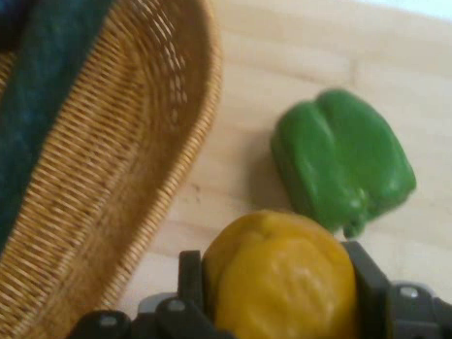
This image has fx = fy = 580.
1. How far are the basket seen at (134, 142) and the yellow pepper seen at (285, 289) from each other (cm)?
Approx. 24.5 centimeters.
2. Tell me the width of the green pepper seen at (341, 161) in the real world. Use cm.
Approx. 6.9 centimeters.
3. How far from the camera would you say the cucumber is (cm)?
Approx. 32.6 centimeters.
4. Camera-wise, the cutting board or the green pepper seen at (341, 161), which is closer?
The green pepper.
